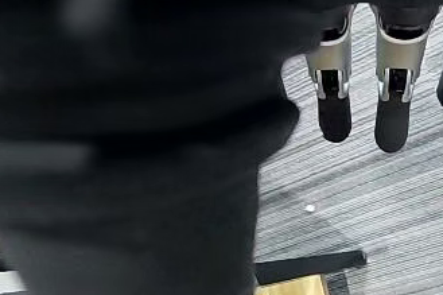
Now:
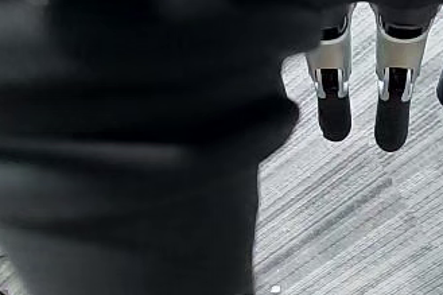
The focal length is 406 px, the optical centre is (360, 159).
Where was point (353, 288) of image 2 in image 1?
[384, 226]
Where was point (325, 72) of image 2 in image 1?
on the gripper
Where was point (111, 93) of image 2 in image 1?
on the gripper
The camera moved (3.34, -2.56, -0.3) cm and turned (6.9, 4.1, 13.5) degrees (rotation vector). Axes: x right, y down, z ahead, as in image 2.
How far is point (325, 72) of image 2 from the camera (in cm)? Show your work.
Same point in image 1: it moves with the camera, so can't triangulate
Depth by eye ≈ 13.7 cm
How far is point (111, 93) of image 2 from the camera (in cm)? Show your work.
Same point in image 1: it moves with the camera, so can't triangulate
Depth by eye ≈ 4.2 cm
